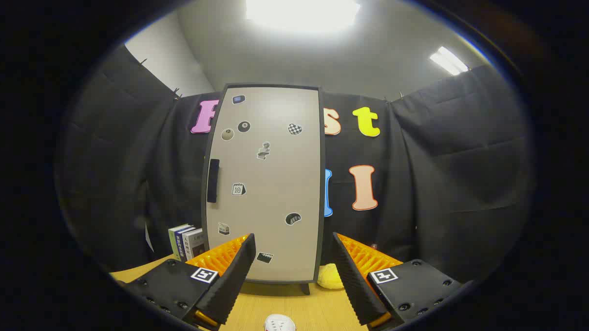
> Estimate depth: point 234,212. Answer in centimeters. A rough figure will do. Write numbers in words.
forty-four centimetres
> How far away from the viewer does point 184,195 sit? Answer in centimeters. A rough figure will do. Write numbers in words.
eighty-six centimetres
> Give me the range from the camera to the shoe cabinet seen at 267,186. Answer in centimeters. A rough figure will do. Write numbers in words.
forty-six centimetres
